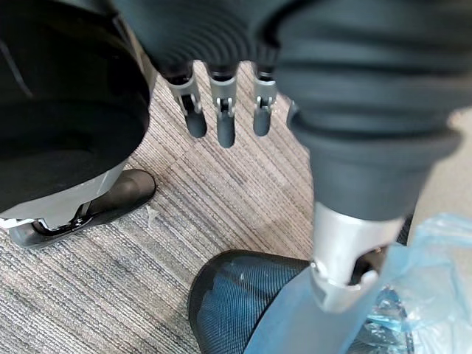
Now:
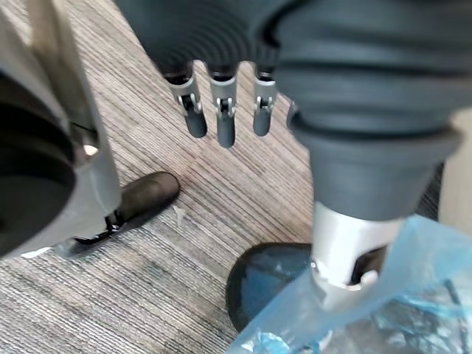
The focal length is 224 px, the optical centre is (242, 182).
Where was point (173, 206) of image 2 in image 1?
[146, 206]
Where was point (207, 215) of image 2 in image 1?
[181, 218]
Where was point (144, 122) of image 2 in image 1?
hidden
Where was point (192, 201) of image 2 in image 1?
[167, 203]
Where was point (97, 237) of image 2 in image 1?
[58, 229]
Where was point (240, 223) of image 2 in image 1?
[213, 229]
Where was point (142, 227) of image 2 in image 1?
[110, 223]
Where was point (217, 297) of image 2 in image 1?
[179, 303]
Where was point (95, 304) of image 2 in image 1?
[48, 298]
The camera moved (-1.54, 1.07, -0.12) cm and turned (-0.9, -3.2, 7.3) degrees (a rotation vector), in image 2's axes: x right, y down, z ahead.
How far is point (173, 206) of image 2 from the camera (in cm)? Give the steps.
In image 1: (146, 206)
Lens distortion: small
With the camera's turn undone = (146, 206) rotated by (0.9, 3.2, -7.3) degrees = (164, 213)
Parallax in x = 164 - 173 = -9 px, too small to triangulate
Depth by eye: about 40.7 cm
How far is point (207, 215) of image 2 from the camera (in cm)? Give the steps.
In image 1: (181, 218)
Lens distortion: small
With the camera's turn undone = (181, 218) rotated by (0.9, 3.2, -7.3) degrees = (199, 221)
Parallax in x = 199 - 207 = -8 px, too small to triangulate
Depth by eye: about 42.5 cm
